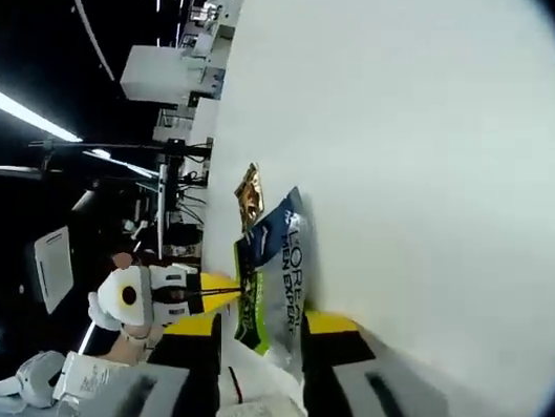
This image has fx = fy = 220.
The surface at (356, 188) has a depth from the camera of 10.2 cm.
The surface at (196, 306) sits 23.9 cm from the camera.
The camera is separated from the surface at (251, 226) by 22.8 cm.
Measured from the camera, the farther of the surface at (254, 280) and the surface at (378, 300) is the surface at (254, 280).
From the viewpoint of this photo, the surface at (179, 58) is 320.6 cm away.
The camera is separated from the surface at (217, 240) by 38.9 cm.
